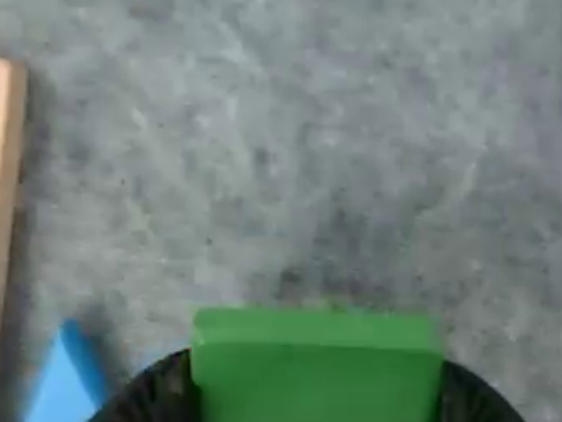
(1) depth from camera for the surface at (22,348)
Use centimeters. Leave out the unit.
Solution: 15.0
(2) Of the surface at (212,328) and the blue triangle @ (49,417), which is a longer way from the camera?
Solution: blue triangle @ (49,417)
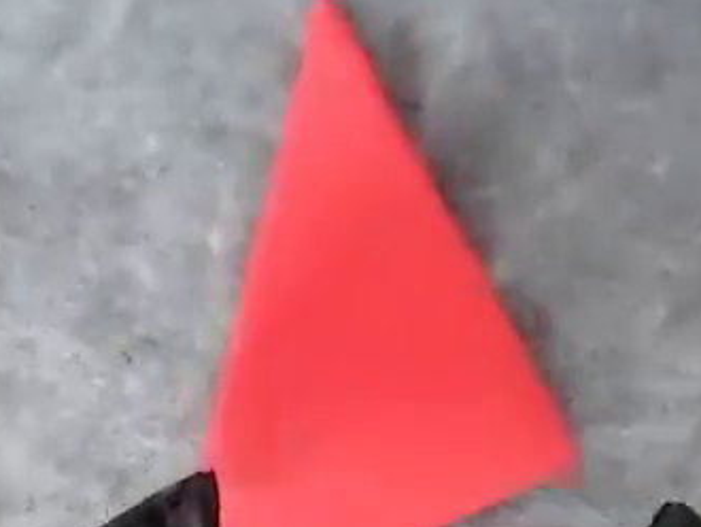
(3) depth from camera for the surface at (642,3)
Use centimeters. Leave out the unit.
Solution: 11.8
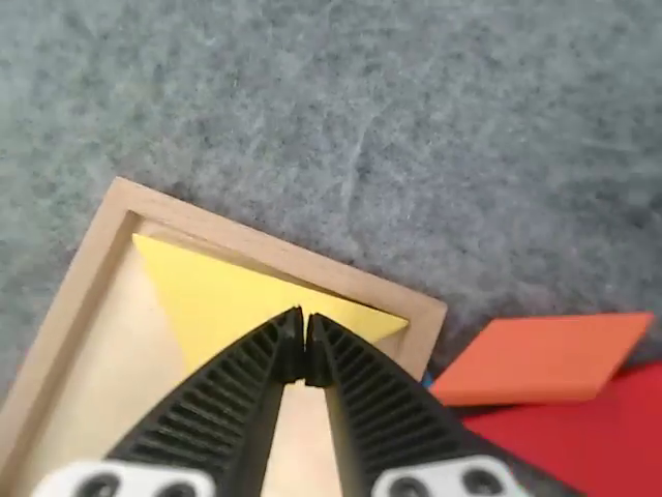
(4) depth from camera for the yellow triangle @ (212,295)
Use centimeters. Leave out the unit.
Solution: 15.6
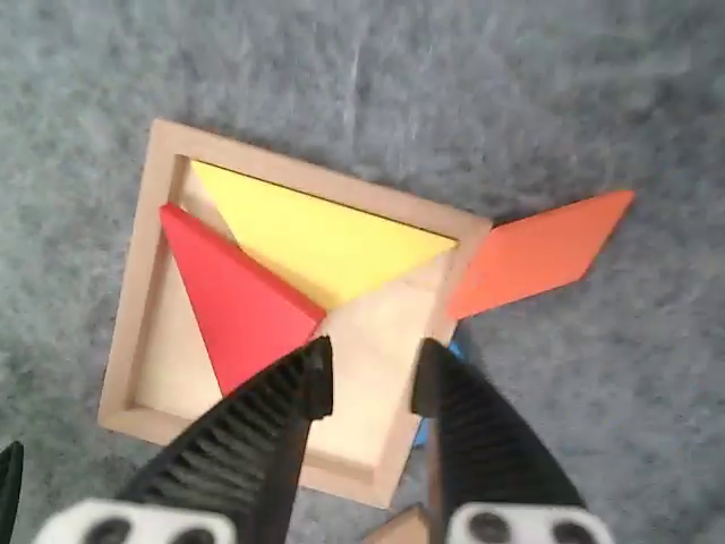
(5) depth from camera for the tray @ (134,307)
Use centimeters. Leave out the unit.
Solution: 19.6
